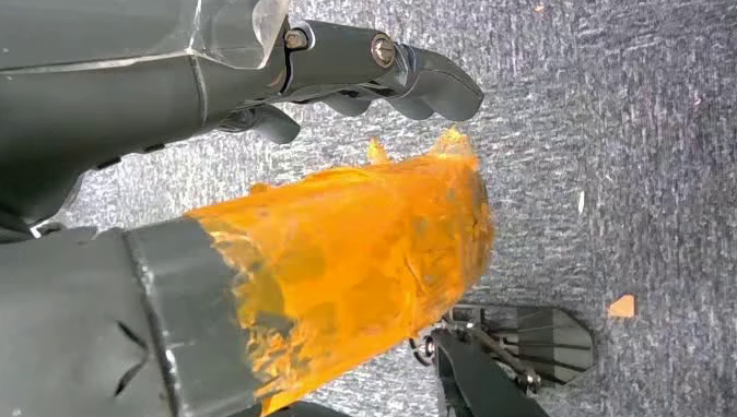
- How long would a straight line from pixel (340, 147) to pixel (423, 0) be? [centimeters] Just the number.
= 25
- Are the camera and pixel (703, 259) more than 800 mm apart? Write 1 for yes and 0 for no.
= 0
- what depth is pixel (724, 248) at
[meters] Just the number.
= 0.52
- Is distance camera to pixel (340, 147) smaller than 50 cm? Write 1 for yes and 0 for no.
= 0
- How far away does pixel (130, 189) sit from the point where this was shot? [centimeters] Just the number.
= 104
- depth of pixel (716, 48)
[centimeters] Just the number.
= 52
